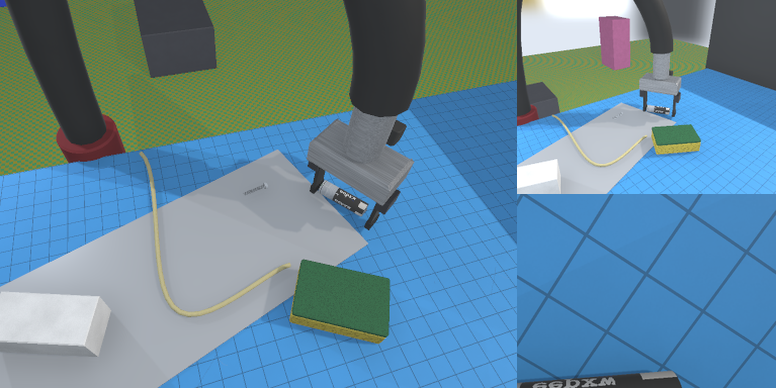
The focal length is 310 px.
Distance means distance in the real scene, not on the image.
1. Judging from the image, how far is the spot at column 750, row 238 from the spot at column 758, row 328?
Roughly 2.9 cm.
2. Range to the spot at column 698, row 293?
Roughly 10.4 cm.
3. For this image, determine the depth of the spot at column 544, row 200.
Roughly 8.8 cm.
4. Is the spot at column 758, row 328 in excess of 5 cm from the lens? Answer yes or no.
Yes.
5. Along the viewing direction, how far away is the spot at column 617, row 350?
Roughly 10.1 cm.
